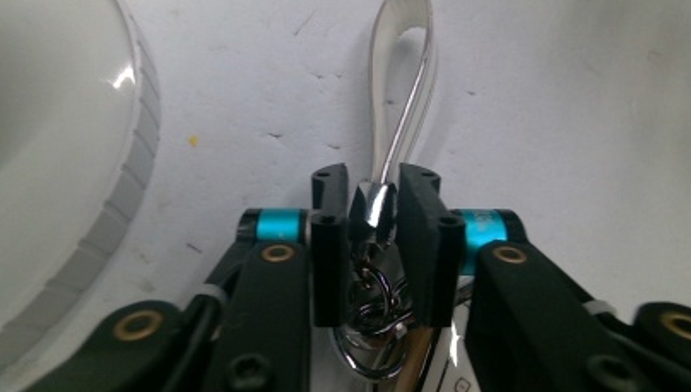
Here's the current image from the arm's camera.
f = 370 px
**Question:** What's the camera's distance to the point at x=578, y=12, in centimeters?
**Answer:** It's 16.8 centimeters away.

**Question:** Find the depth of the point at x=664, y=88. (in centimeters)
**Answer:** 15.9 centimeters from the camera.

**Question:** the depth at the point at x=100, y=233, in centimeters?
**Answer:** Approximately 9.0 centimeters.

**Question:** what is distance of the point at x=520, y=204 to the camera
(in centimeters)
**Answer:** It's roughly 12.5 centimeters from the lens.

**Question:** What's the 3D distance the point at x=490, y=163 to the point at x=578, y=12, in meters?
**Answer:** The distance is about 0.099 meters.

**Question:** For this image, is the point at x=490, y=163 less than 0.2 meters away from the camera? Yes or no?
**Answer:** yes

